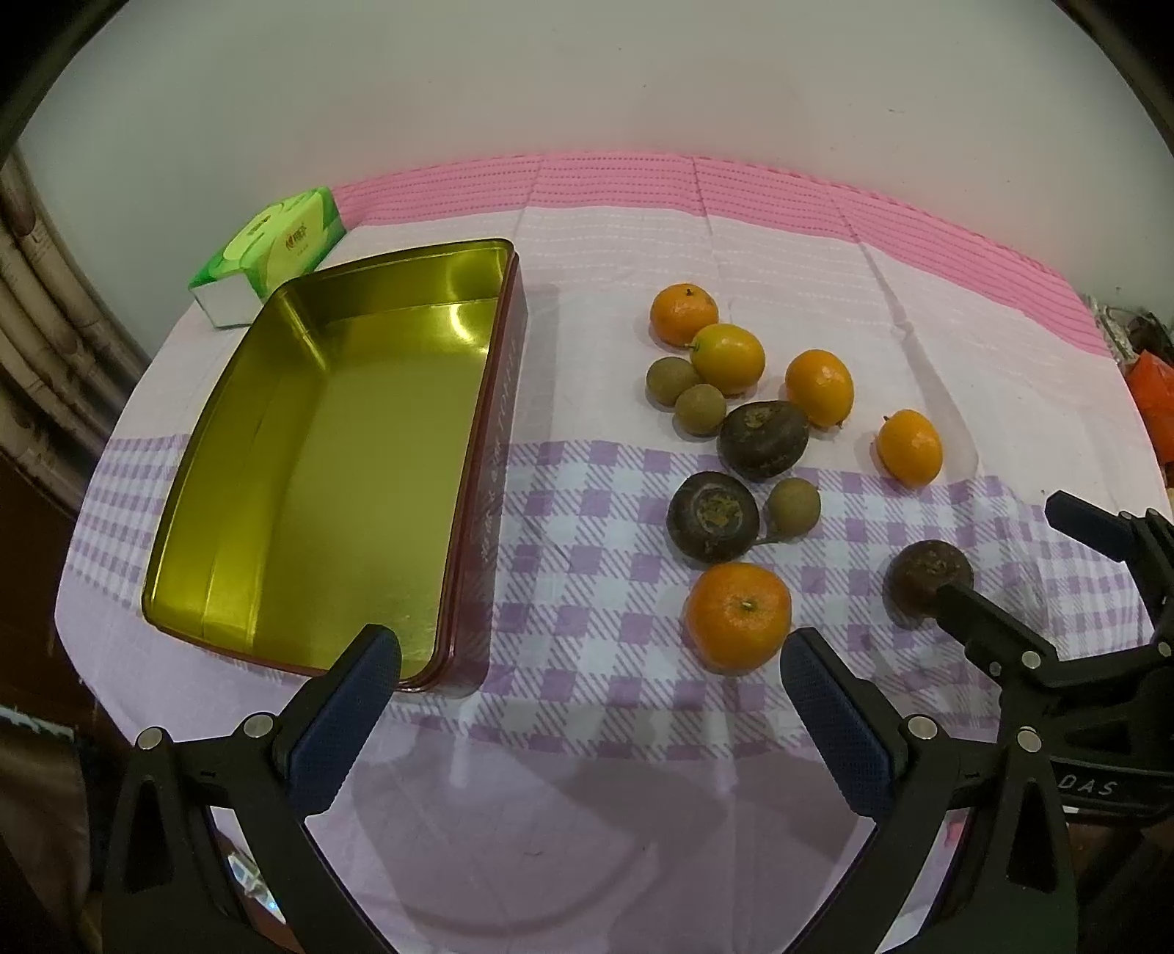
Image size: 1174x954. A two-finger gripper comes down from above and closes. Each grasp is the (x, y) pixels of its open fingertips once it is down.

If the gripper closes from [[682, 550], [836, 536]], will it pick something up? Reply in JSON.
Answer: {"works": false, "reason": "slips"}

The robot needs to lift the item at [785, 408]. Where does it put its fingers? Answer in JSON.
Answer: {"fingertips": [[685, 483], [815, 414]]}

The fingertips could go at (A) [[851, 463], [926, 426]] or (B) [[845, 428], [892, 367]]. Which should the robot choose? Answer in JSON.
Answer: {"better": "A", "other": "misses"}

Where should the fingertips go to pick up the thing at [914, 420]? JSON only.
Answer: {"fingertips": [[853, 413], [949, 506]]}

